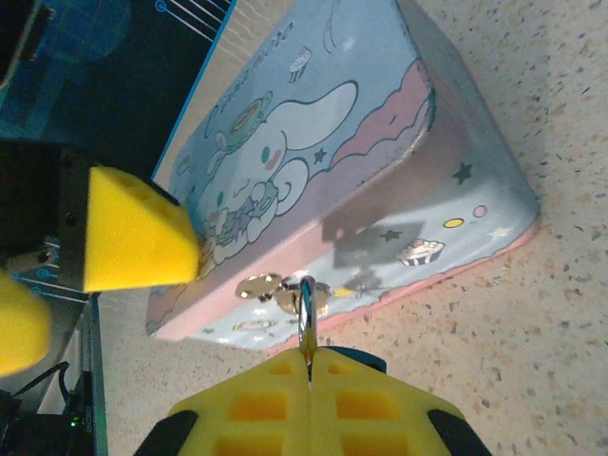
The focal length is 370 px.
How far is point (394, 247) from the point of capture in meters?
0.124

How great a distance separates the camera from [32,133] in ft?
1.926

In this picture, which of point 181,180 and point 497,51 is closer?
point 497,51

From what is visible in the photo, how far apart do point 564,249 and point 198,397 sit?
12.3 centimetres

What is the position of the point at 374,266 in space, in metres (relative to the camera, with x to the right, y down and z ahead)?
(0.025, 0.012, 0.134)

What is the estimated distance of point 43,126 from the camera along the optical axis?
1.940 ft

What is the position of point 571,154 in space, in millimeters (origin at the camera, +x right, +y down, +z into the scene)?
(95, -28, 132)

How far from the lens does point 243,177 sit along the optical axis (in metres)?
0.156

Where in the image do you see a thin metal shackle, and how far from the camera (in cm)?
(306, 306), 9.7 cm

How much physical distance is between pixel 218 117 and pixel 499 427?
192 mm

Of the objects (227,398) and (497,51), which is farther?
(497,51)

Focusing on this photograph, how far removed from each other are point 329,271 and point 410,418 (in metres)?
0.075

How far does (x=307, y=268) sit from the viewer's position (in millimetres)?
130

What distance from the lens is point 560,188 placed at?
13.1cm

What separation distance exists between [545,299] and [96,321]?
25.29 inches

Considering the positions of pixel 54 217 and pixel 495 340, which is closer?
pixel 495 340

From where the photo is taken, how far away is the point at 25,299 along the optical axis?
84 mm

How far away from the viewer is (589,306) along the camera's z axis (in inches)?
4.45
